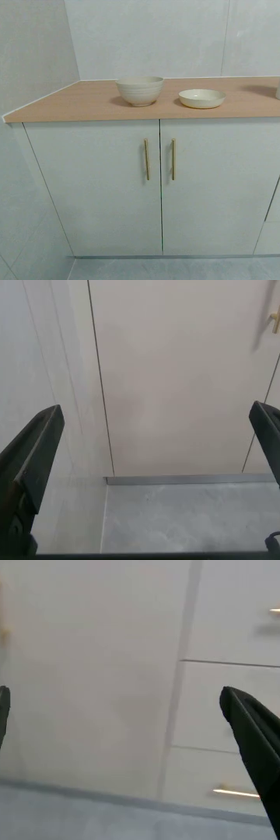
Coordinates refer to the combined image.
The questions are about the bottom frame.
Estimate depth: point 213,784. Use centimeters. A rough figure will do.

84 cm

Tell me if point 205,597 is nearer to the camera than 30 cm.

Nope

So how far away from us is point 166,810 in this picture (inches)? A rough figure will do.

35 in

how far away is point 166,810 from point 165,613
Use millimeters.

608 mm

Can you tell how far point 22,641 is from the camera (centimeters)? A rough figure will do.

59 cm

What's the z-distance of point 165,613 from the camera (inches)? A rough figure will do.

22 in

